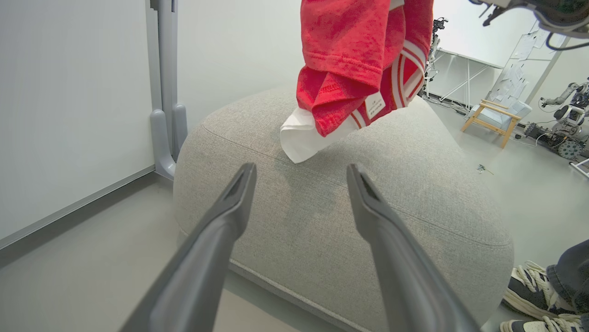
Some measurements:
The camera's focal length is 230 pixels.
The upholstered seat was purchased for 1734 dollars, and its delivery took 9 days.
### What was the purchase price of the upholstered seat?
The upholstered seat was purchased for 1734 dollars.

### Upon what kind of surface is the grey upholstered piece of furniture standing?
The grey upholstered piece of furniture is standing on a smooth, pale floor.

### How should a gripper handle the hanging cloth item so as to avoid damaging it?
The gripper should pinch a fold of the cloth gently and lift it slowly, so that it does not snag or tear.

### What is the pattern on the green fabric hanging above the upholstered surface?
The fabric is red, with white stripes.

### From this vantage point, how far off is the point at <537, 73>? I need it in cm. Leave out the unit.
224.7

